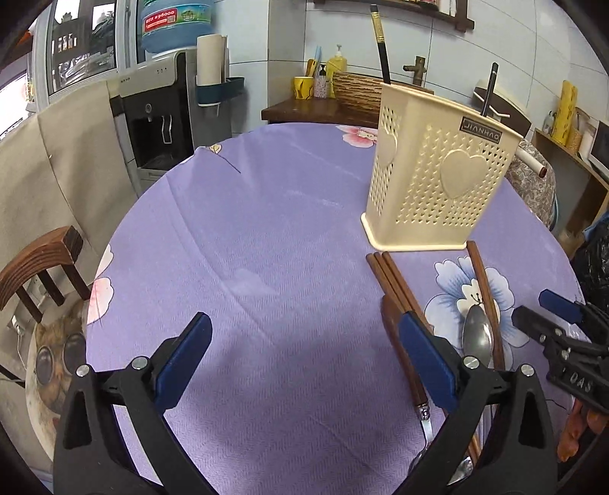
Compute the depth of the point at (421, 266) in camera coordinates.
214 millimetres
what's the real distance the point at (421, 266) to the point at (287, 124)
429 millimetres
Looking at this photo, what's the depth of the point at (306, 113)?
662 millimetres
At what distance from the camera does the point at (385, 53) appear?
141 millimetres
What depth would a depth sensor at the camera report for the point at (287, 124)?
482 millimetres
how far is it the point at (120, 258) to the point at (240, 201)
162 millimetres
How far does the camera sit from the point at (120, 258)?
201 millimetres
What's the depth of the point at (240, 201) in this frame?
277 millimetres
